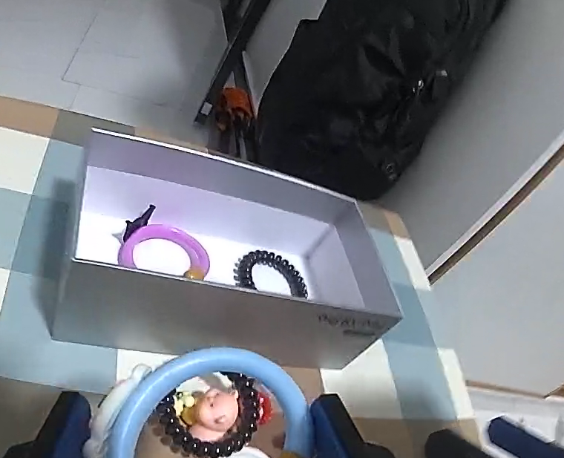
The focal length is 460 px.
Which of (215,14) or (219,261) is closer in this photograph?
(219,261)

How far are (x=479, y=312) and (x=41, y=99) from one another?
1.057 metres

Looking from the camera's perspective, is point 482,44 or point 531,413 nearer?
point 482,44

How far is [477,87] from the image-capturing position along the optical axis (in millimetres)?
550

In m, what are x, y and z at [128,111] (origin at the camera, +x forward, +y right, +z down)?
(1.128, -0.389, -0.317)

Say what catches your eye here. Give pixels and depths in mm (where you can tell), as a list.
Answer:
- black bag (390,60): 512 mm
- grey open box (228,321): 219 mm
- black coil hair tie (268,273)
- dark bead bracelet (197,447)
- purple bangle (165,249)

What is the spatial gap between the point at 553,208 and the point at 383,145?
0.238 meters

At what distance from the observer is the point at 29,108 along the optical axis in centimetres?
31.0

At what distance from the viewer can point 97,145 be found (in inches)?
9.31

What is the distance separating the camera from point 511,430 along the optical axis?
235mm

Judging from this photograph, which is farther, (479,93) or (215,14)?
(215,14)

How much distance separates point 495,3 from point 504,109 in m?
0.139

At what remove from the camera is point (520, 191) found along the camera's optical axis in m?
0.484

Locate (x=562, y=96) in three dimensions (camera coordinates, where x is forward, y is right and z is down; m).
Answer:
(0.427, 0.319, -0.155)

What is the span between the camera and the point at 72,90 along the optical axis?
3.543ft

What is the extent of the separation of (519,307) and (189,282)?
66.1cm

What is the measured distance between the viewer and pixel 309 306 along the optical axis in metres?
0.222

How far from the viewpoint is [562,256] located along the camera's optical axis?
589mm
